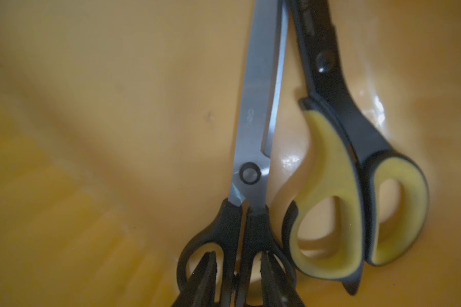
* **left-right and up-down from the gripper's centerline to the metal-bladed scissors located at (269, 27):** right 1 cm and up 10 cm
